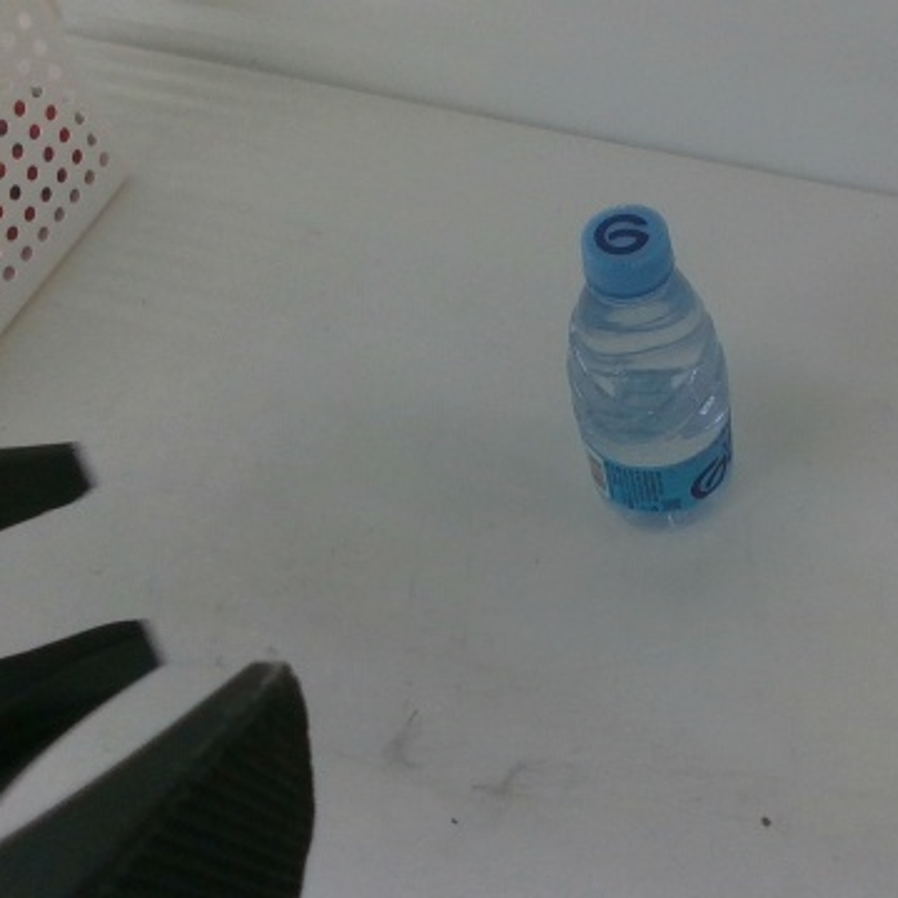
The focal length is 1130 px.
Q1. Before grasping, the arm should get the bottle located at (x=652, y=375) into the image centre. Should the camera yaw right or left?
A1. right

Q2. If this photo were printed on thin paper, held up to a light and viewed from the back, on which side would the bottle located at (x=652, y=375) be: left or right?
A2. left

